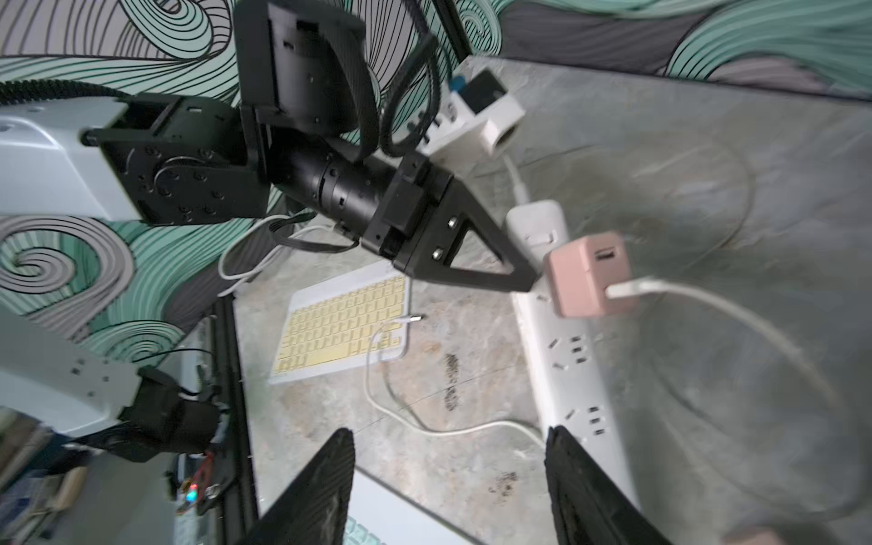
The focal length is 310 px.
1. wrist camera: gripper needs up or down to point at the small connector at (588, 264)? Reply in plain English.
In my own camera frame, to point at the small connector at (588, 264) I have to go up.
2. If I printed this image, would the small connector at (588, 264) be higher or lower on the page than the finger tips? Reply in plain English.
The small connector at (588, 264) is higher in the image.
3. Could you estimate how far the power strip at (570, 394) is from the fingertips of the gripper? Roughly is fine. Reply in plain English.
The distance separating the power strip at (570, 394) from the fingertips is 14 centimeters.
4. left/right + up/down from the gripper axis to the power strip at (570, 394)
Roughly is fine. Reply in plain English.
The in-plane displacement from the gripper axis to the power strip at (570, 394) amounts to 8 centimeters right and 7 centimeters down.
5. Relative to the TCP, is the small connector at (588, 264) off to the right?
yes
